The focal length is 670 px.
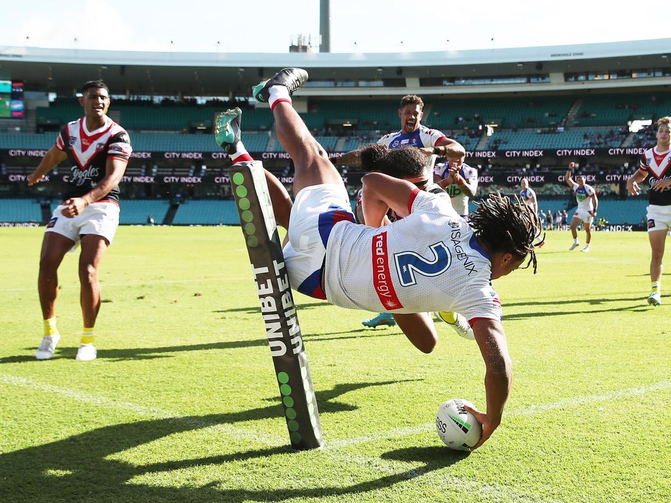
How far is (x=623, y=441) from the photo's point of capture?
3502mm

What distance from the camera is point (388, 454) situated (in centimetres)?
335

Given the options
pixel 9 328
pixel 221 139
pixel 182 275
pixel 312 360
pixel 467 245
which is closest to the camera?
pixel 467 245

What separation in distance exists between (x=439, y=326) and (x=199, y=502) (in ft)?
15.9

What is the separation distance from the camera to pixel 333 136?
60.5 metres

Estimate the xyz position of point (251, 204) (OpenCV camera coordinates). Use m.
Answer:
(-0.44, -0.25, 3.54)

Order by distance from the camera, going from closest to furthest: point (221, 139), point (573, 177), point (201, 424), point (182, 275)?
point (201, 424) < point (221, 139) < point (182, 275) < point (573, 177)

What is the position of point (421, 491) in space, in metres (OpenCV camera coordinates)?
(0.37, 1.04, 2.90)

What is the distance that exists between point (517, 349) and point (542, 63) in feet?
176

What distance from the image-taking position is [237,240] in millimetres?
27516

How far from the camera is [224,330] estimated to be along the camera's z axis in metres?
7.11

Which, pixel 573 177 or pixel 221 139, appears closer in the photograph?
pixel 221 139

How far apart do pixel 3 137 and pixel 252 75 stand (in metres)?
22.1

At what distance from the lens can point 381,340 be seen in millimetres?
6492

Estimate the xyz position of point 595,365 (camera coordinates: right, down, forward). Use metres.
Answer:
(2.03, 0.89, 5.25)

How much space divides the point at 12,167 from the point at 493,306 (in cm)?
6339

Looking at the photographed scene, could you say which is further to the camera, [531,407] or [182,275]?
[182,275]

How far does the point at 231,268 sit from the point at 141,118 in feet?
168

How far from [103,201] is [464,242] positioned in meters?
3.94

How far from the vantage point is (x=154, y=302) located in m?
9.33

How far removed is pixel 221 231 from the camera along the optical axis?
38375 mm

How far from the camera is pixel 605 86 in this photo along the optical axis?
5575 cm

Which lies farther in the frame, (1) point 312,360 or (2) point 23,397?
(1) point 312,360
